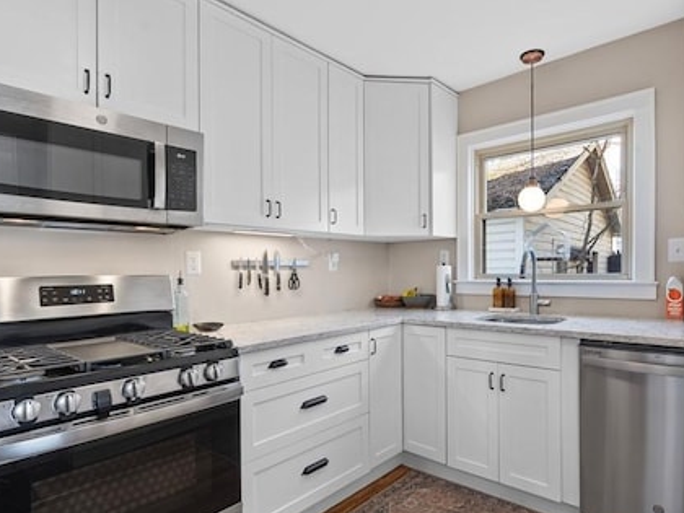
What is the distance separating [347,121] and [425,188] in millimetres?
652

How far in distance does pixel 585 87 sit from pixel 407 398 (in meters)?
2.14

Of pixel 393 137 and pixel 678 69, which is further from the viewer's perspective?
pixel 393 137

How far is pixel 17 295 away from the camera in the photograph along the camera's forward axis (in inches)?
70.6

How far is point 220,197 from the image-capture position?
2.18 m

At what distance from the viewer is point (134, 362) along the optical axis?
1493 millimetres

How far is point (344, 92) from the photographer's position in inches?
111

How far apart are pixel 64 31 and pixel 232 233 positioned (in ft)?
3.67

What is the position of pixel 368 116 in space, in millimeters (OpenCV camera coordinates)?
(196, -914, 2951)

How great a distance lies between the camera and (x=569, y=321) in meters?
2.23

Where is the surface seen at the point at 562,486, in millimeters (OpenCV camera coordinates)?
(1046, 1086, 1923)

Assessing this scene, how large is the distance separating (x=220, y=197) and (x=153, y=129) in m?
0.40

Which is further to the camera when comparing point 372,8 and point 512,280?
point 512,280

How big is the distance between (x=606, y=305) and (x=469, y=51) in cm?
169

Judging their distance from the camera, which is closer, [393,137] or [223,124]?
[223,124]

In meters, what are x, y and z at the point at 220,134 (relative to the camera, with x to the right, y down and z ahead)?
(-0.55, -0.57, 2.21)

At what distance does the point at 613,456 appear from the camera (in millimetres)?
1760

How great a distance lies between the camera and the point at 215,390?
167 centimetres

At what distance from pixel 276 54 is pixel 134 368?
5.79ft

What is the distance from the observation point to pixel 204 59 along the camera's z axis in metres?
2.18

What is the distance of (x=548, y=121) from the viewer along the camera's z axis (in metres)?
2.69
